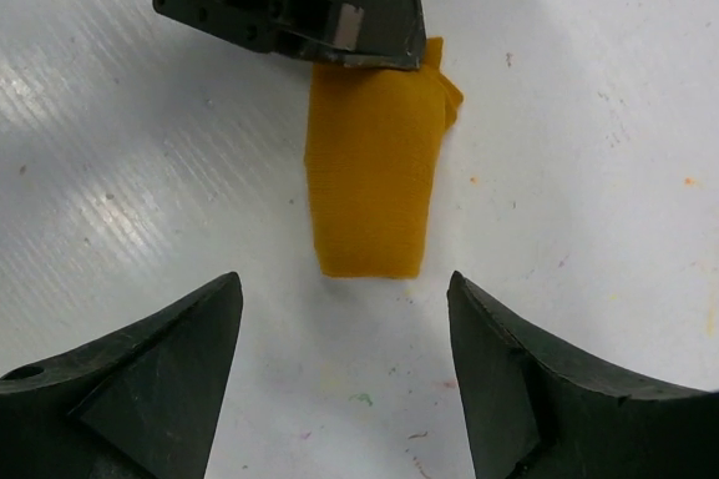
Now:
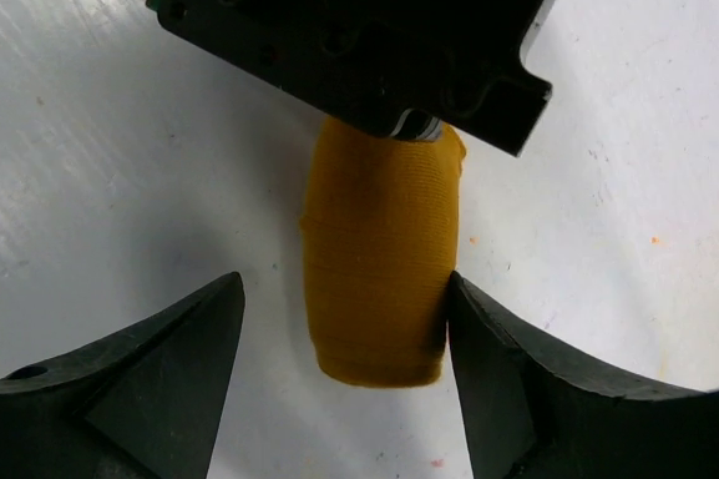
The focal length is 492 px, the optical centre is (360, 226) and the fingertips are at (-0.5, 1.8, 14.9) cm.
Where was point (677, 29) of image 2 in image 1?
out of view
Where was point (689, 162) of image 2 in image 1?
out of view
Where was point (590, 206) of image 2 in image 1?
[603, 147]
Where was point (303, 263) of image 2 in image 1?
[308, 191]
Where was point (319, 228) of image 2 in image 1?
[314, 160]
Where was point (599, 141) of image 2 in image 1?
[611, 83]
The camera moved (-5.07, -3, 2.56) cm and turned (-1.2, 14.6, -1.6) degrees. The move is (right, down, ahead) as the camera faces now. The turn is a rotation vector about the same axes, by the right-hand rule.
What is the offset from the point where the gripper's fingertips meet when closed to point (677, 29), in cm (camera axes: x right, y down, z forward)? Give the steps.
In image 1: out of view, so can't triangulate
Depth ≈ 23.3 cm
Right of the camera ≈ 15.2 cm
Down from the camera ≈ -9.5 cm
From the fingertips = (right, down, depth) - fingertips = (15.2, -9.5, 23.3) - (-0.5, 1.8, 14.9) = (15.7, -11.3, 8.4) cm
Is that point where the fingertips would close? no
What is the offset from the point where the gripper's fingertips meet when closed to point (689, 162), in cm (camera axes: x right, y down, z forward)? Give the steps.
In image 1: out of view, so can't triangulate
Depth ≈ 24.5 cm
Right of the camera ≈ 16.6 cm
Down from the camera ≈ -3.2 cm
From the fingertips = (right, down, depth) - fingertips = (16.6, -3.2, 24.5) - (-0.5, 1.8, 14.9) = (17.1, -5.0, 9.6) cm
Is that point where the fingertips would close? no
